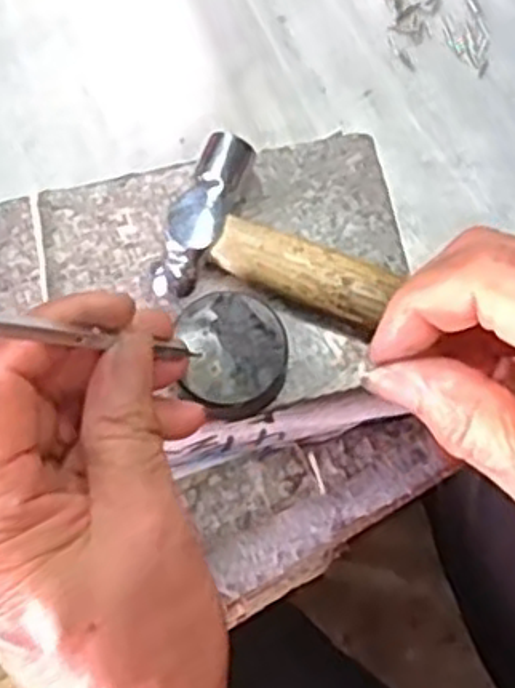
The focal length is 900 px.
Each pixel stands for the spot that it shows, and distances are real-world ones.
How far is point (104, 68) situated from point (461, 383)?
0.256 meters

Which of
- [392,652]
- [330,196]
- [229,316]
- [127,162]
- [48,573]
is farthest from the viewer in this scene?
[392,652]

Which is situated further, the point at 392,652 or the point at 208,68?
the point at 392,652

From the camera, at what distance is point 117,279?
0.319 m

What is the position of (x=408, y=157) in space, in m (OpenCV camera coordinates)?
(0.068, -0.084, 0.401)

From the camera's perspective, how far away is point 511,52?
0.414 meters

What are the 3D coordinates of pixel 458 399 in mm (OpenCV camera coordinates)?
(50, 13, 235)

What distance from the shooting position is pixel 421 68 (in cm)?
41.4

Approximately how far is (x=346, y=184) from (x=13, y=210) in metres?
0.124

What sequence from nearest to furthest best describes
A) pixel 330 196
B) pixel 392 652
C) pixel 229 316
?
pixel 229 316
pixel 330 196
pixel 392 652

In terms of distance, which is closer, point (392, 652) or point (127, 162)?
point (127, 162)

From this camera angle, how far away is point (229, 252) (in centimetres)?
30.8

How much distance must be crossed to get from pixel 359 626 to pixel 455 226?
22.72 inches

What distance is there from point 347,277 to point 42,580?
0.463 feet

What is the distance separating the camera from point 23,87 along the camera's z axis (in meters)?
0.411

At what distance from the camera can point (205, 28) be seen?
0.402 metres

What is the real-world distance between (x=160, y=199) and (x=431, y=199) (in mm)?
129

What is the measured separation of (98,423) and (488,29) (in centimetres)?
28.8

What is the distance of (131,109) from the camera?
1.328 feet

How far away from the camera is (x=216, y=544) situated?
0.349 meters

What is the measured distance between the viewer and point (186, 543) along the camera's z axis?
23.1cm

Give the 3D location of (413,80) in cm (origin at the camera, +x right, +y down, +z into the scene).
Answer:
(7.3, -12.3, 41.2)

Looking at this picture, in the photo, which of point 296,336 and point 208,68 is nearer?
point 296,336
